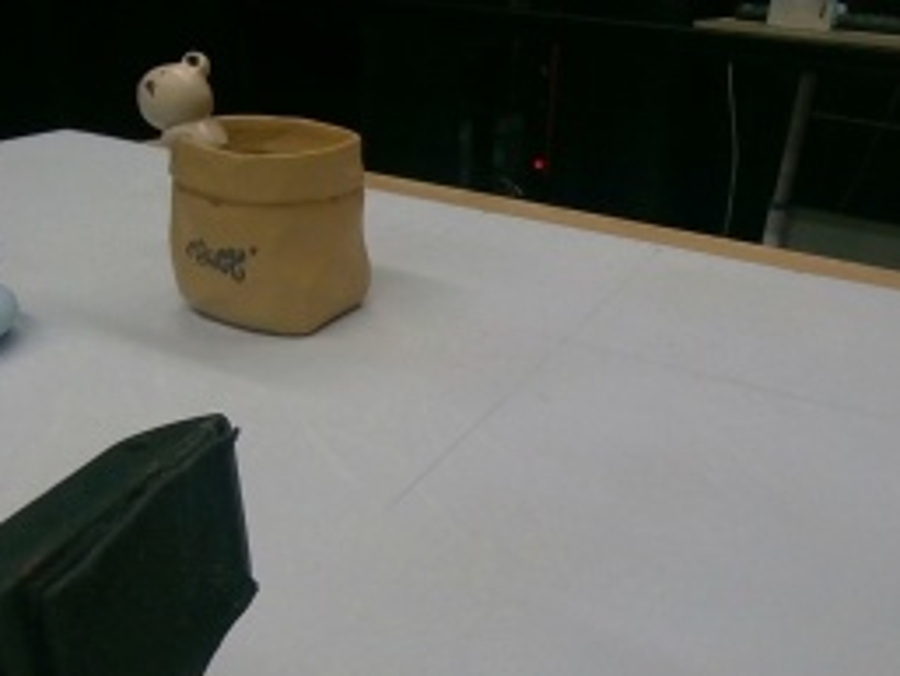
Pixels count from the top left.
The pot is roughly seventy-seven millimetres across.
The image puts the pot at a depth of three hundred millimetres.
